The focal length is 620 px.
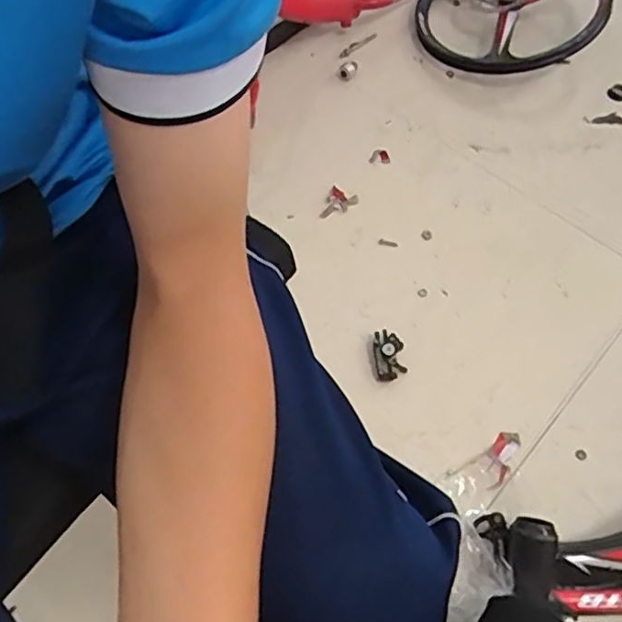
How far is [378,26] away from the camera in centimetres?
135.0

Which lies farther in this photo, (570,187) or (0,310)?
(570,187)

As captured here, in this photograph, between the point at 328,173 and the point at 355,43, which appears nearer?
the point at 328,173

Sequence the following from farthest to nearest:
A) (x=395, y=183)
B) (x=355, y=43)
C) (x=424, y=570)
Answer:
(x=355, y=43)
(x=395, y=183)
(x=424, y=570)

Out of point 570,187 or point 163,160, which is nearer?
point 163,160

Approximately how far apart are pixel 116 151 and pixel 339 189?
0.878 metres

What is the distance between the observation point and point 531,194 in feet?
3.789

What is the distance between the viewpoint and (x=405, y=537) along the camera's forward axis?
34.3 centimetres

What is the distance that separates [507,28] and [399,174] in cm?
39.8

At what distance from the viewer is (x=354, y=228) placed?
1102mm

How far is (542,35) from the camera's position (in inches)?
52.56

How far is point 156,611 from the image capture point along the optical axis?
26.4 centimetres

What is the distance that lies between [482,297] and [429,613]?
2.499 ft

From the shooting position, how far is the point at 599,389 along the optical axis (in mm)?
1007

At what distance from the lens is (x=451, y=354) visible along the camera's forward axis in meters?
0.993

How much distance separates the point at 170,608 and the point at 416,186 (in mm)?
988

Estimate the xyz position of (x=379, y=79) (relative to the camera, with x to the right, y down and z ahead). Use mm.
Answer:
(144, -488, 1284)

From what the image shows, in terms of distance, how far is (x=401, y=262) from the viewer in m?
1.070

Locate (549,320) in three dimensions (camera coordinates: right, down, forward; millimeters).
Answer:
(393, 16, 994)

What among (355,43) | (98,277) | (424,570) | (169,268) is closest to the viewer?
(169,268)

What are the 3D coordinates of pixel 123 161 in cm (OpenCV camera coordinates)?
(-9.0, -7.2, 30.0)

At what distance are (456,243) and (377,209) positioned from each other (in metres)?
0.157

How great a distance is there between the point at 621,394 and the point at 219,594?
0.919 m
